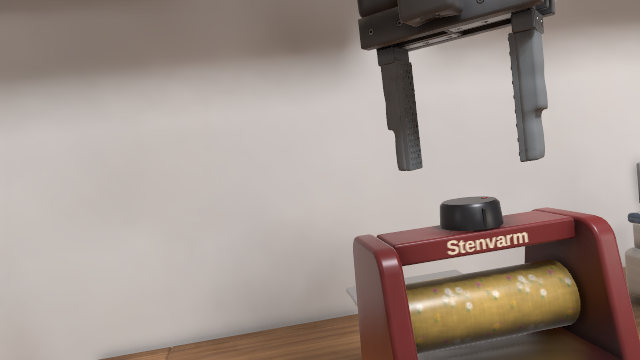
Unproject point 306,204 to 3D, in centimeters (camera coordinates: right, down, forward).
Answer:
(-1.9, 3.5, 64.5)

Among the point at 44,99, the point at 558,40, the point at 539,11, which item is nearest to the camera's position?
the point at 539,11

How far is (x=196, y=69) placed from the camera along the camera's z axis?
0.615 metres

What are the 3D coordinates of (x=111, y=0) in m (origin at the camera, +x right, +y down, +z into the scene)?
(-0.275, -0.236, 0.595)

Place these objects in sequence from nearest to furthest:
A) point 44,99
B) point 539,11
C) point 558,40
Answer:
point 539,11, point 44,99, point 558,40

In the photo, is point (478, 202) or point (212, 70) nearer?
point (478, 202)

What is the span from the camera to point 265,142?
2.075 ft

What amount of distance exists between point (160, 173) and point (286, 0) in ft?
0.967

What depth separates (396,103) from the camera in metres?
0.307

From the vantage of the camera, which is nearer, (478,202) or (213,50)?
(478,202)

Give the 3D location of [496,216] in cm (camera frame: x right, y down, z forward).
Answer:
(11.0, 2.3, 28.1)

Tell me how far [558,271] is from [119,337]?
1.830ft

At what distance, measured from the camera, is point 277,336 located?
61.2 cm

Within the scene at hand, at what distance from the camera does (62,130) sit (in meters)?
0.594

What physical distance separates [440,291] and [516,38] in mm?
157

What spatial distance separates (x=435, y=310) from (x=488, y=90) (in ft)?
1.604

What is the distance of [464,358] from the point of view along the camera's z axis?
11.25 inches

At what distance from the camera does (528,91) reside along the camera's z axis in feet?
0.844

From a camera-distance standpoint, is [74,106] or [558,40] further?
[558,40]

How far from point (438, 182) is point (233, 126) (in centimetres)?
30.9

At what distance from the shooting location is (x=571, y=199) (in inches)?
27.72

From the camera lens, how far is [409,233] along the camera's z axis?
11.73 inches

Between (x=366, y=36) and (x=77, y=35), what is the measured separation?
464mm
